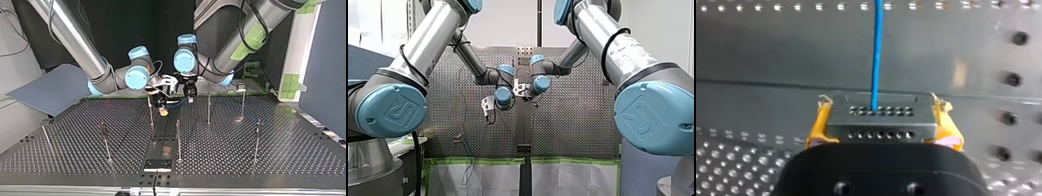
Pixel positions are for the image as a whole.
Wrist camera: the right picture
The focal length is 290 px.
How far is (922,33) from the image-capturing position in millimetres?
230

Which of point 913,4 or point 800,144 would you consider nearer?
point 913,4

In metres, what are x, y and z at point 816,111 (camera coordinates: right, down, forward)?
(-0.049, 0.012, 0.276)

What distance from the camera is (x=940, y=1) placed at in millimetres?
221

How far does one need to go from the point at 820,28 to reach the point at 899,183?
20.6 centimetres

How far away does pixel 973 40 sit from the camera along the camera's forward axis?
220mm

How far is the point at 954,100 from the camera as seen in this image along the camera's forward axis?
233mm

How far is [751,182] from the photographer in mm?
319

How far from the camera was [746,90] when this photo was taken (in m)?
0.294

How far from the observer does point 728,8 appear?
10.96 inches

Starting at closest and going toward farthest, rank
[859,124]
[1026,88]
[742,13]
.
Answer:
[859,124] < [1026,88] < [742,13]

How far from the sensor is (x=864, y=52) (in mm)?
249

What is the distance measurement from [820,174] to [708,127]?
290mm

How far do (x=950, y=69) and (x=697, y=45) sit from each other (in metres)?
0.246

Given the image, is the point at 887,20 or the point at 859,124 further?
the point at 887,20

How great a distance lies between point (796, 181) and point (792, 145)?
0.740 ft

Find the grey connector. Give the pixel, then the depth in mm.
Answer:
(882, 118), 114 mm

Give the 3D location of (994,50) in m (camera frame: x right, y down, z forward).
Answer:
(0.094, -0.036, 0.217)

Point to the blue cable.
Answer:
(876, 38)
